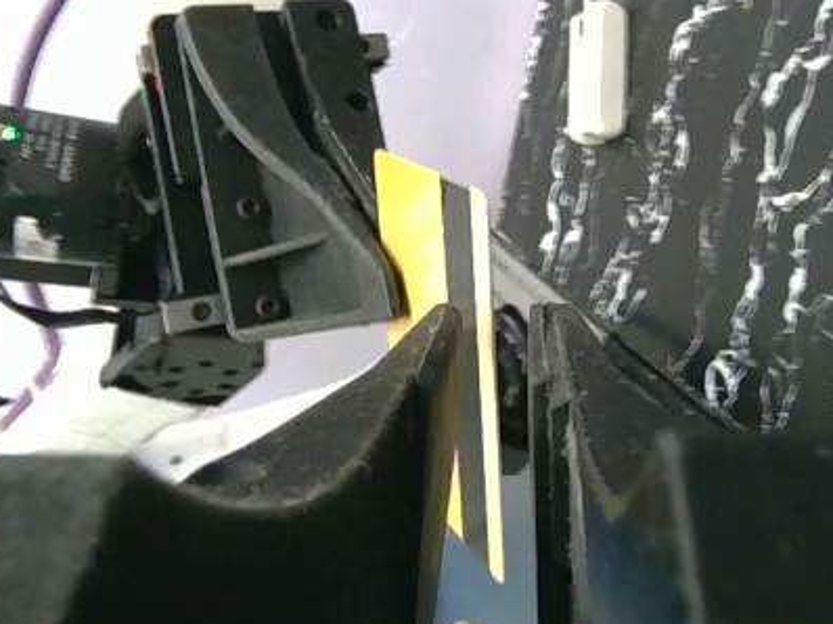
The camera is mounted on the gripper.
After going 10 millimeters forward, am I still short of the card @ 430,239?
Yes.
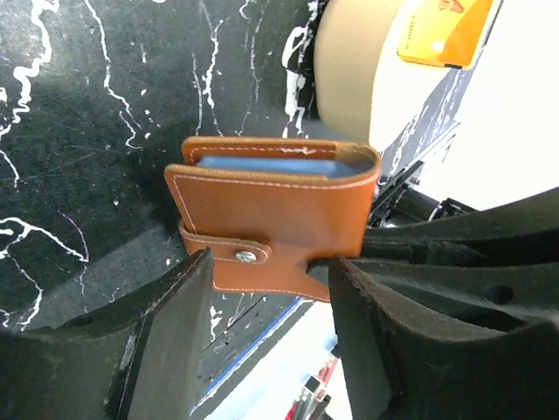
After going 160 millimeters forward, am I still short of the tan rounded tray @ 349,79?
No.
